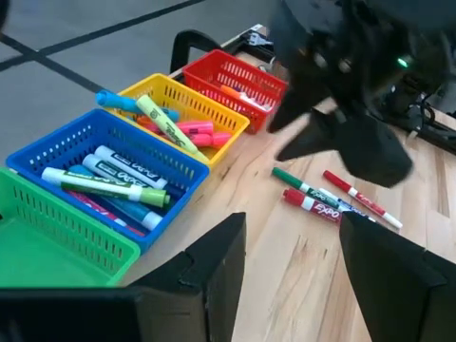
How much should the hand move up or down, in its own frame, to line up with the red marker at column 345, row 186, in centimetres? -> The gripper's vertical error to the red marker at column 345, row 186, expressed in its own frame, is 12 centimetres down.
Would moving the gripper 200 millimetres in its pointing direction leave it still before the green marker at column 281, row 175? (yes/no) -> Yes.
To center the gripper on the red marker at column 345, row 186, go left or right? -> Right.
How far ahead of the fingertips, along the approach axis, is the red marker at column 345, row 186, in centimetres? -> 33 centimetres.
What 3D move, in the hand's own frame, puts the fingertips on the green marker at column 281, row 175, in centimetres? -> Right: 1 centimetre, then down: 10 centimetres, then forward: 32 centimetres.
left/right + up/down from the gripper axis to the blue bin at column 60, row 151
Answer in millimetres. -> The in-plane displacement from the gripper axis to the blue bin at column 60, row 151 amounts to 228 millimetres left and 32 millimetres down.
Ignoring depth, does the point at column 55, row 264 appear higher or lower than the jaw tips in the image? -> In the image, the point at column 55, row 264 appears lower than the jaw tips.
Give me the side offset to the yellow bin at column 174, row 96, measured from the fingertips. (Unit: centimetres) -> Left: 15 centimetres.
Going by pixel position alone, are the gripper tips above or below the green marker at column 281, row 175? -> The gripper tips appear below the green marker at column 281, row 175 in the frame.
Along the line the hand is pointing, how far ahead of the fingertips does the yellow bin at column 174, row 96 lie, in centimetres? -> 35 centimetres.
